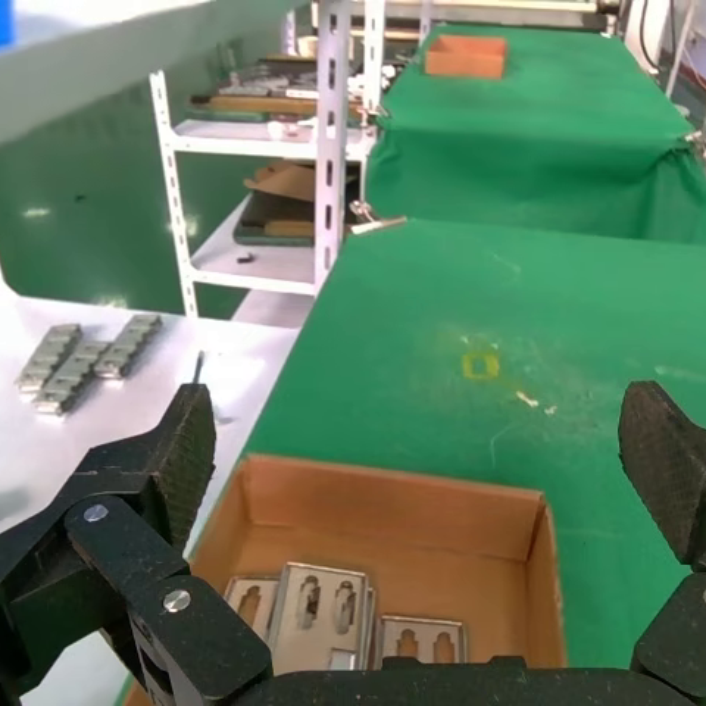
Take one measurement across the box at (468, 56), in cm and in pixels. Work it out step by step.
Physical size: about 17.7 cm
Opposite edges: (427, 54), (505, 58)
Size in pixels = sqrt((505 - 427)^2 + (58 - 54)^2) = 78 px
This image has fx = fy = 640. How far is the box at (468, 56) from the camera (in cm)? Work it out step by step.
Depth = focal length * physical size / size in pixels = 640 * 17.7 / 78 = 145.2 cm
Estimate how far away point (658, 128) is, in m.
1.172
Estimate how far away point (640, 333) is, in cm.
59.5
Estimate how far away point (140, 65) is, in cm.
26.3
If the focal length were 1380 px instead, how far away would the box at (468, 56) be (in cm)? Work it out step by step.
Depth = focal length * physical size / size in pixels = 1380 * 17.7 / 78 = 313.2 cm
